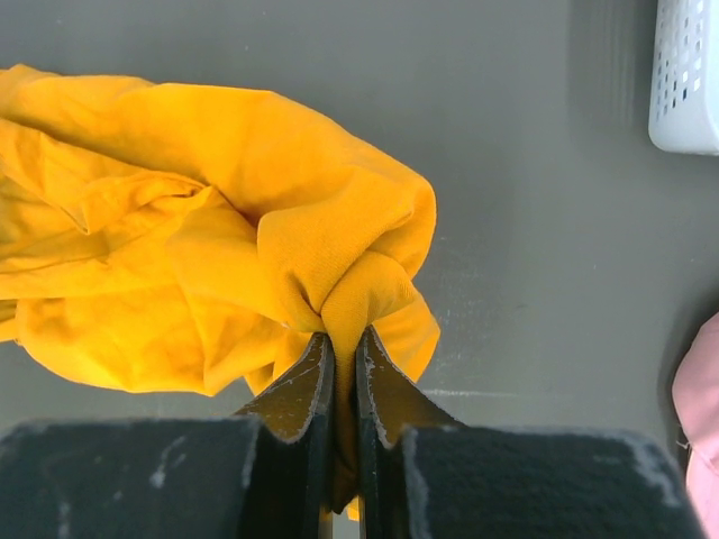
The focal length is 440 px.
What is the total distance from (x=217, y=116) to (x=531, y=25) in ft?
0.766

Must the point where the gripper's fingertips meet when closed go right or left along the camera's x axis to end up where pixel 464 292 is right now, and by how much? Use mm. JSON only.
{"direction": "right", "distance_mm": 80}

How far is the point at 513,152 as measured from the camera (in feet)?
1.041

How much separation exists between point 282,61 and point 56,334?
237 mm

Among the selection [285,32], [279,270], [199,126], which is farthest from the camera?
[285,32]

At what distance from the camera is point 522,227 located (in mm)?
318

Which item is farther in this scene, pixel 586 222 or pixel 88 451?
pixel 586 222

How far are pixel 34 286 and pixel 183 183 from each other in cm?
10.8

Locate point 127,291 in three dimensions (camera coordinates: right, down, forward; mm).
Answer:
(-144, 11, 272)

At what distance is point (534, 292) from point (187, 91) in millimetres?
267

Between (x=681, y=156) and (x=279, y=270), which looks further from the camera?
(x=681, y=156)

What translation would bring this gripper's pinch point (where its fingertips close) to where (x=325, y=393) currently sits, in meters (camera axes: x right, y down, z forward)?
(-0.003, 0.004, -0.061)

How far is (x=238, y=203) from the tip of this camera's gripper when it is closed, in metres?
0.142

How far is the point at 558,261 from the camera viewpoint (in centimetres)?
31.9

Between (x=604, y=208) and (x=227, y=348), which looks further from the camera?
(x=604, y=208)

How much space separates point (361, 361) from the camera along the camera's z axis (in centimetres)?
10.7

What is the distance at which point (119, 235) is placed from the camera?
270mm

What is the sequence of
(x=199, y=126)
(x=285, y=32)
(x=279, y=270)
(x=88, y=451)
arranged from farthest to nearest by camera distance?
1. (x=285, y=32)
2. (x=199, y=126)
3. (x=279, y=270)
4. (x=88, y=451)

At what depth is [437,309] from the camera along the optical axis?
320mm

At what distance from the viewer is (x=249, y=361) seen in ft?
0.813

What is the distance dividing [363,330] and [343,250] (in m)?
0.027

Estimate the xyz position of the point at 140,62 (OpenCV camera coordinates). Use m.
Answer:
(-0.158, -0.152, 0.315)

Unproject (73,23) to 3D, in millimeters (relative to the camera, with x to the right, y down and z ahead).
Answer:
(-206, -181, 314)

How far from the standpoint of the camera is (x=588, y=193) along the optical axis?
0.318 metres

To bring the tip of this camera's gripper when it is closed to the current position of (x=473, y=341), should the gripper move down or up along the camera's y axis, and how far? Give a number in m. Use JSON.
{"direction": "down", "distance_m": 0.030}

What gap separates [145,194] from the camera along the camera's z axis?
26.9 cm

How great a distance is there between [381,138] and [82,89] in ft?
0.640
